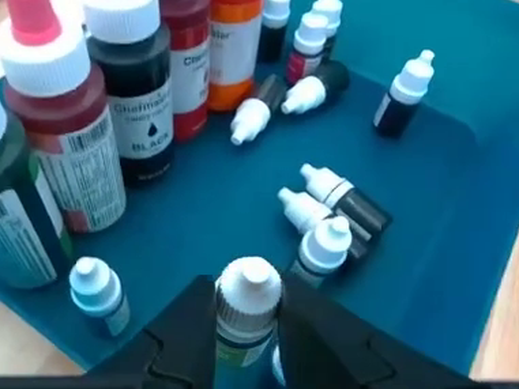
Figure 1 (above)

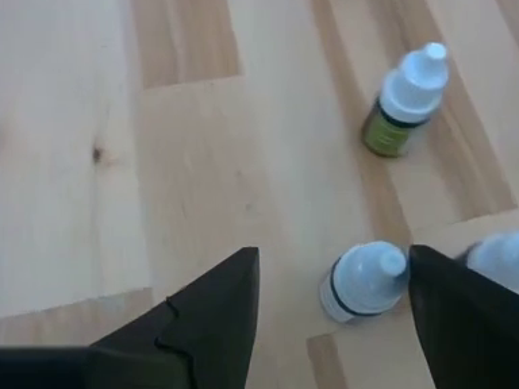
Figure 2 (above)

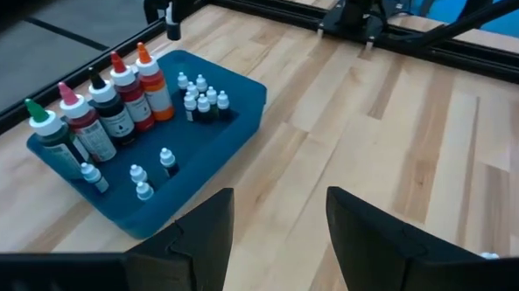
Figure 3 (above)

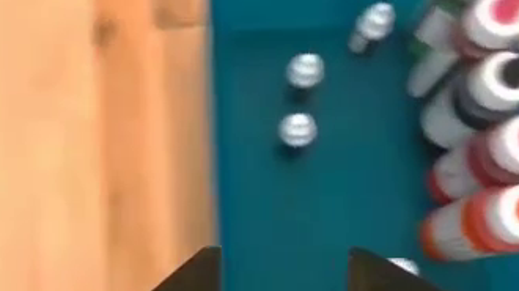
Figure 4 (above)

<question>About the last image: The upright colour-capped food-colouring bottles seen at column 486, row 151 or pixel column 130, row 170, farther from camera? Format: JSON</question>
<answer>{"value": "pixel column 130, row 170"}</answer>
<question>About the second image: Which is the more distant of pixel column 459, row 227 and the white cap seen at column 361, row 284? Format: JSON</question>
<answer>{"value": "pixel column 459, row 227"}</answer>
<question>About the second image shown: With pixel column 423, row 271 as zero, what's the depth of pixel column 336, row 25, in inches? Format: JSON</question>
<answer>{"value_in": 3.6}</answer>
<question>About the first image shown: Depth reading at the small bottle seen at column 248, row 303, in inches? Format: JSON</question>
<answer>{"value_in": 3.8}</answer>
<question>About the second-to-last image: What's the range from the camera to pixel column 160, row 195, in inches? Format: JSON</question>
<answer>{"value_in": 11.5}</answer>
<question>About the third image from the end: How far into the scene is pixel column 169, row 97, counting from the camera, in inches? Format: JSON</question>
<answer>{"value_in": 6.6}</answer>
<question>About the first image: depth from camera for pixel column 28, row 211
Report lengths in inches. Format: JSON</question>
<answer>{"value_in": 5.6}</answer>
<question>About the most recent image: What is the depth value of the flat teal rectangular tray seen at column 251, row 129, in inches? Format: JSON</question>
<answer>{"value_in": 13.9}</answer>
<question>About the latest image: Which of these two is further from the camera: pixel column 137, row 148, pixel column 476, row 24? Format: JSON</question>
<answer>{"value": "pixel column 137, row 148"}</answer>
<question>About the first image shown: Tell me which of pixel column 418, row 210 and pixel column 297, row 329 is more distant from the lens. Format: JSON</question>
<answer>{"value": "pixel column 418, row 210"}</answer>
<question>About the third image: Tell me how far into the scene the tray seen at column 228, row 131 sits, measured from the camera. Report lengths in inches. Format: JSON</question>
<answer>{"value_in": 13.9}</answer>
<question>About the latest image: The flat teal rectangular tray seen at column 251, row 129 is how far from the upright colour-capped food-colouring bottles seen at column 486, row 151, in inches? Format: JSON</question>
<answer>{"value_in": 5.9}</answer>
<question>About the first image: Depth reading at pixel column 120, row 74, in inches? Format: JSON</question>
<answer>{"value_in": 6.3}</answer>
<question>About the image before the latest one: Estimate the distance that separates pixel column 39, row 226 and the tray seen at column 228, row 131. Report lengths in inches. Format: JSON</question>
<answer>{"value_in": 9.9}</answer>
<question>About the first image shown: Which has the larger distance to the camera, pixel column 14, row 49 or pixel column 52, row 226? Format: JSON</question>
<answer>{"value": "pixel column 52, row 226"}</answer>
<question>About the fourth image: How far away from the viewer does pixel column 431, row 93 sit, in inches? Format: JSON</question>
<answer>{"value_in": 13.9}</answer>
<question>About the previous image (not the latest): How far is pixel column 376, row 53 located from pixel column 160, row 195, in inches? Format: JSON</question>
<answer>{"value_in": 20.2}</answer>
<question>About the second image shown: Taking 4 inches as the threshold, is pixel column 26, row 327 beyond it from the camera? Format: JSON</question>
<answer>{"value": true}</answer>
